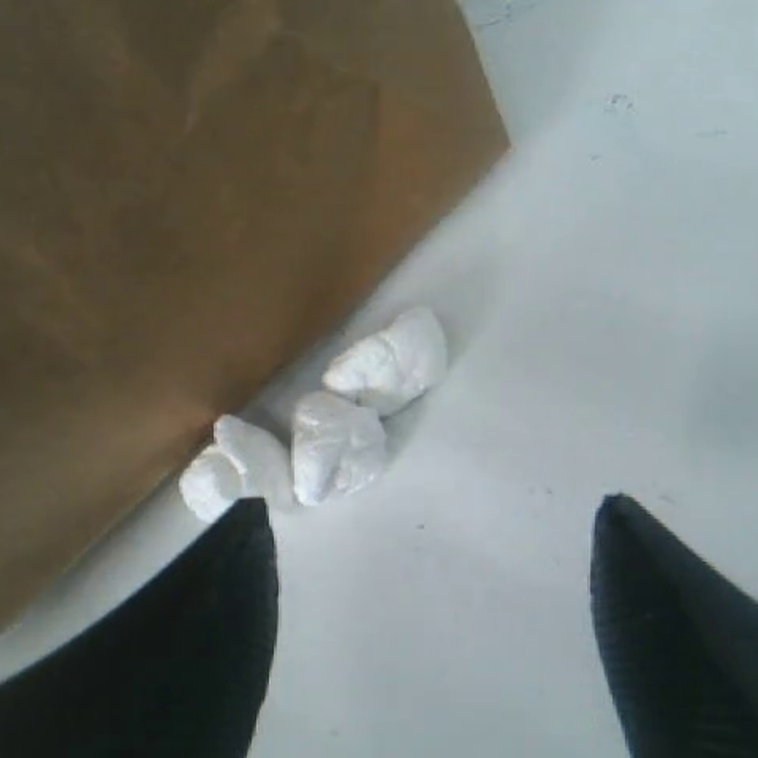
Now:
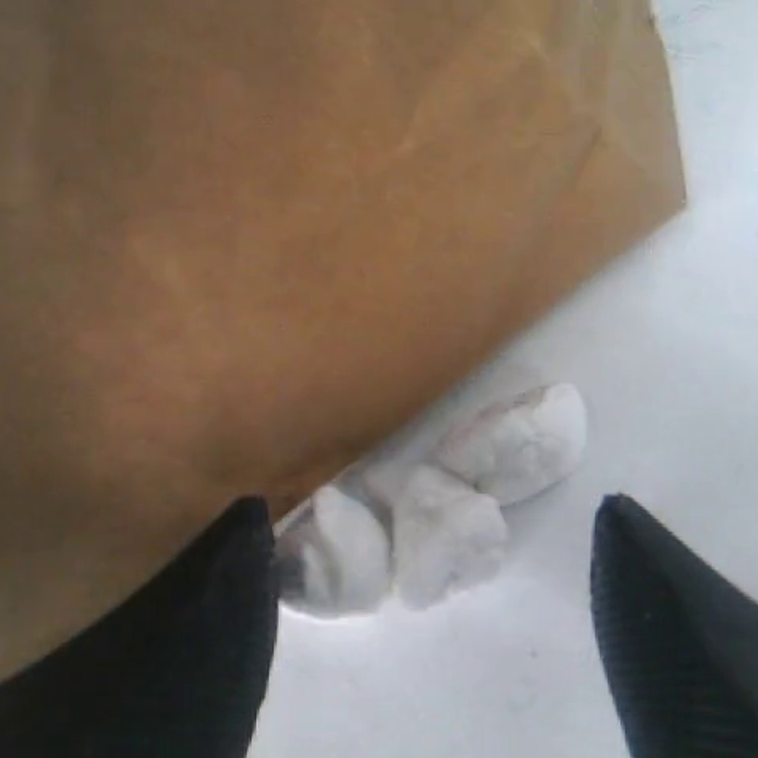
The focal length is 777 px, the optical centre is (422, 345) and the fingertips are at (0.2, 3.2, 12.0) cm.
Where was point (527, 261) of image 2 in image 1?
[356, 209]
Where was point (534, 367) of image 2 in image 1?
[401, 300]
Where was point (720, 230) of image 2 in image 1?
[551, 160]
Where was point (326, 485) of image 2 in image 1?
[225, 414]
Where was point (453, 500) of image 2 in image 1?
[339, 416]
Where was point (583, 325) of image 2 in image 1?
[440, 259]
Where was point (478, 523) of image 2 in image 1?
[362, 432]
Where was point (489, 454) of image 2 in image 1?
[366, 376]
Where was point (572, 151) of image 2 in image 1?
[357, 106]
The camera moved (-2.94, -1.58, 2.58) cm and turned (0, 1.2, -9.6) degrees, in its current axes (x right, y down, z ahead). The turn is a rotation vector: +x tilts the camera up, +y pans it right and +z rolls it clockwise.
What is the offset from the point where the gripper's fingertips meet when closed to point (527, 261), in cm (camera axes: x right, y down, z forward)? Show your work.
In image 1: (356, 209)
Lens distortion: small
Without the rotation = (356, 209) rotated by (0, -1.2, 9.6) degrees = (363, 198)
Disparity in x = 363 - 527 = -164 px
Pixels from centre = 363 - 422 = -59 px
Depth = (focal length * move right - pixels from centre * move ahead) / disparity = (777 * (-2.94) - (-59) * 2.58) / (-164) = (-2284.38 - (-152.22)) / (-164) = -2132.16 / (-164) = 13.0 cm
Right of the camera = (x - centre x) * depth / focal length = (527 - 422) * 13.0 / 777 = 1.8 cm
Down from the camera = (y - centre y) * depth / focal length = (261 - 345) * 13.0 / 777 = -1.4 cm
Offset = (right, down, depth) - fingertips = (1.8, -1.4, 13.0) - (0.2, 3.2, 12.0) = (1.6, -4.6, 1.0) cm
Between the fingers? no
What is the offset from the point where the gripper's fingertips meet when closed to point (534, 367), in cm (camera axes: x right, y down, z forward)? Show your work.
In image 1: (401, 300)
Lens distortion: small
Without the rotation = (401, 300) rotated by (0, -1.2, 9.6) degrees = (393, 296)
Disparity in x = 393 - 534 = -141 px
Pixels from centre = 393 - 422 = -29 px
Depth = (focal length * move right - pixels from centre * move ahead) / disparity = (777 * (-2.94) - (-29) * 2.58) / (-141) = (-2284.38 - (-74.82)) / (-141) = -2209.56 / (-141) = 15.7 cm
Right of the camera = (x - centre x) * depth / focal length = (534 - 422) * 15.7 / 777 = 2.3 cm
Down from the camera = (y - centre y) * depth / focal length = (367 - 345) * 15.7 / 777 = 0.4 cm
Offset = (right, down, depth) - fingertips = (2.3, 0.4, 15.7) - (0.2, 3.2, 12.0) = (2.1, -2.8, 3.7) cm
Between the fingers? no
